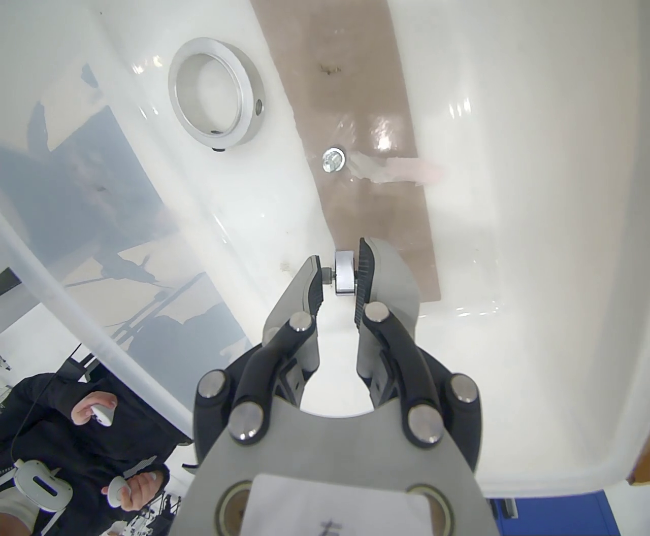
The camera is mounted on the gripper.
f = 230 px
The spot at pixel (263, 299) has a depth from the camera of 0.20 m.
When the spot at pixel (586, 183) and the spot at pixel (265, 287) are compared by camera distance, the farther is the spot at pixel (265, 287).
Seen from the camera, the spot at pixel (170, 168) lies at a depth of 0.15 m.
For the spot at pixel (437, 197) versus the spot at pixel (437, 97), closer to the camera is the spot at pixel (437, 97).
The actual distance between the spot at pixel (170, 168) and the spot at pixel (586, 183) is close to 0.25 m.
The camera sees the spot at pixel (544, 459) at a depth of 0.25 m.
